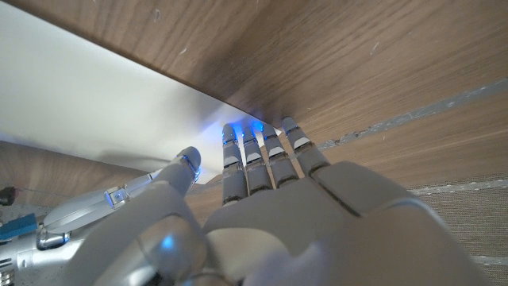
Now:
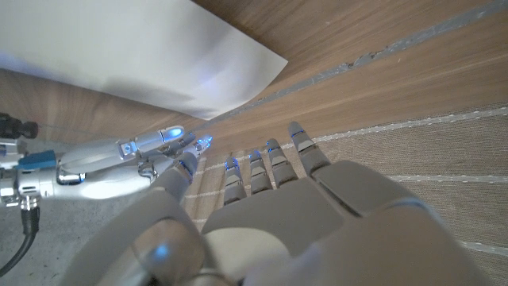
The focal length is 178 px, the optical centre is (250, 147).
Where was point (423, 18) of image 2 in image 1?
[398, 106]
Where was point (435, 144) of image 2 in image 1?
[440, 216]
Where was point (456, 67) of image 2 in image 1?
[441, 145]
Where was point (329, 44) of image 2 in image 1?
[313, 124]
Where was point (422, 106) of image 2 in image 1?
[417, 177]
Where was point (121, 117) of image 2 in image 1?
[107, 182]
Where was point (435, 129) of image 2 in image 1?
[436, 200]
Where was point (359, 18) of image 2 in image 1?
[338, 105]
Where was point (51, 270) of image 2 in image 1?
out of view
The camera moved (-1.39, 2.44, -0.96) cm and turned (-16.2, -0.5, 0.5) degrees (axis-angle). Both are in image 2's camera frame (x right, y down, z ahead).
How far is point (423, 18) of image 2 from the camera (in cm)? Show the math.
Match in image 1: (398, 106)
Lens distortion: small, but non-square pixels can throw off triangulation
Depth by eye ≈ 16.2 cm
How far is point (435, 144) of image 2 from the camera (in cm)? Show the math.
Match in image 1: (440, 216)
Lens distortion: small, but non-square pixels can throw off triangulation
Depth by eye ≈ 36.0 cm
